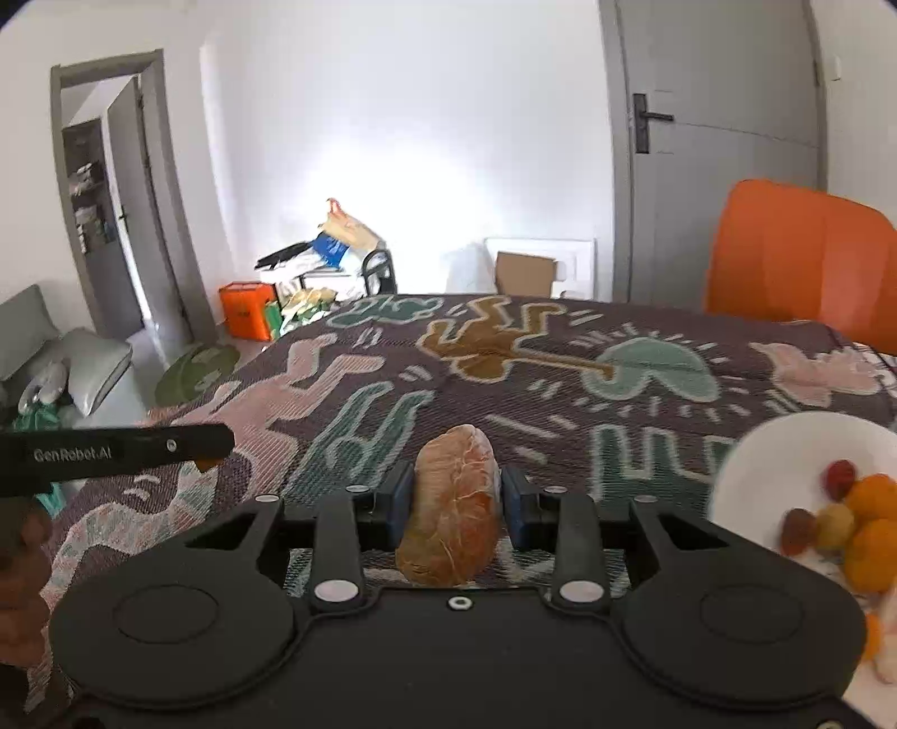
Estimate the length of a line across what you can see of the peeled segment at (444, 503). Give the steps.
Actual size ≈ 2.5 cm
Endpoints: (414, 497), (498, 516)
Size in pixels = sqrt((498 - 414)^2 + (516 - 497)^2) = 86 px
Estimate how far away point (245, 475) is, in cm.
25.8
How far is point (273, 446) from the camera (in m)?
0.282
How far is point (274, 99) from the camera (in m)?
1.691
